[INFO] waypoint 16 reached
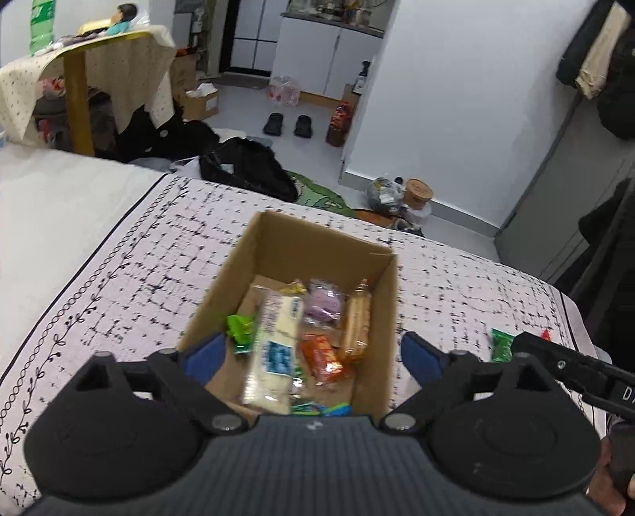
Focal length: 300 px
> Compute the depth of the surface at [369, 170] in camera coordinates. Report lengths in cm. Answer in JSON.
{"estimate_cm": 137.0}
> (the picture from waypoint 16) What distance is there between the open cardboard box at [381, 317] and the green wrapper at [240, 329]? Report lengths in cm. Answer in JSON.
{"estimate_cm": 13.8}
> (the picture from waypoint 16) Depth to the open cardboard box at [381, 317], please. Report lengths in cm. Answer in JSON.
{"estimate_cm": 27.7}
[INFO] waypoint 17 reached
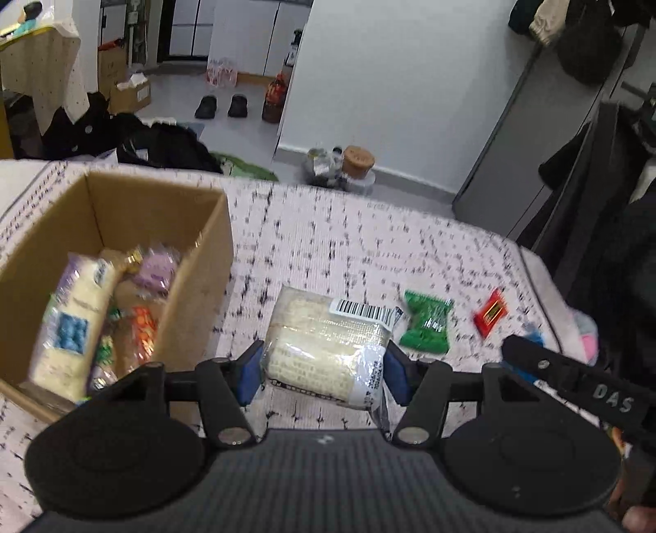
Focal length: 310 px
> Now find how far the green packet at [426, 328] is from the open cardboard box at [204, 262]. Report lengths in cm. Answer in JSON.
{"estimate_cm": 20.4}
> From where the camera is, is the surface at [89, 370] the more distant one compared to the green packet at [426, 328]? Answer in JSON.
{"estimate": false}
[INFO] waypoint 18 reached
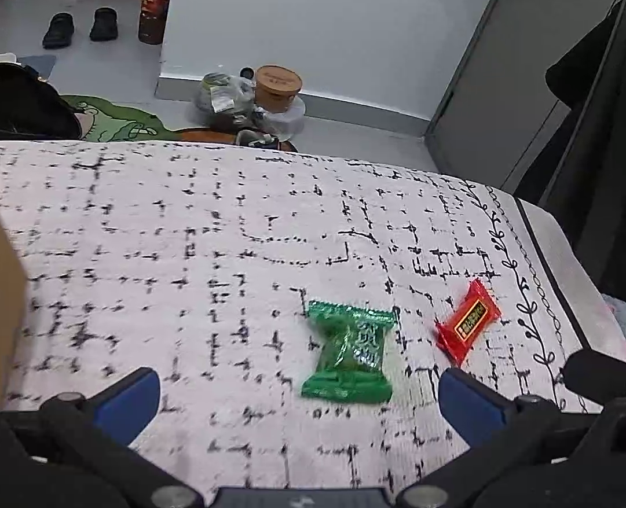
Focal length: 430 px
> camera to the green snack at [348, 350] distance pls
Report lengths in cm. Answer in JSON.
{"estimate_cm": 23.5}
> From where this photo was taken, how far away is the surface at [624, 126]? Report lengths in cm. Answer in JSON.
{"estimate_cm": 28.5}
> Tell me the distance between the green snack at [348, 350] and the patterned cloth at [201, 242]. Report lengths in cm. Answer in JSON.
{"estimate_cm": 12.7}
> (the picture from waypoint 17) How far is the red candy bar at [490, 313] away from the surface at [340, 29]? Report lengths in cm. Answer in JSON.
{"estimate_cm": 113.2}
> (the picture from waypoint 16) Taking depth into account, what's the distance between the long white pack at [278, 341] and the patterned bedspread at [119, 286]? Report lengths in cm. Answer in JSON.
{"estimate_cm": 22.2}
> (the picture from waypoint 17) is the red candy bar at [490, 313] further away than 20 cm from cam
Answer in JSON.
{"estimate": true}
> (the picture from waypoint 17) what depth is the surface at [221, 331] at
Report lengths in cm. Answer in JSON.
{"estimate_cm": 25.4}
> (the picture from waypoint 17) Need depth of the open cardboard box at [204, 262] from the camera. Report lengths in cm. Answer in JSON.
{"estimate_cm": 19.6}
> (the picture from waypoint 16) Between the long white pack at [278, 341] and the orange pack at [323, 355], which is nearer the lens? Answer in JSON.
{"estimate": "long white pack"}
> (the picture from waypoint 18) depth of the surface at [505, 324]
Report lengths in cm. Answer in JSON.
{"estimate_cm": 30.9}
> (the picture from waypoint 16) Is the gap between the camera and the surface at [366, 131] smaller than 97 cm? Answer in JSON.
{"estimate": false}
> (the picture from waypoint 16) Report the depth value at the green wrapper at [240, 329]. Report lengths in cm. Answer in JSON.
{"estimate_cm": 28.3}
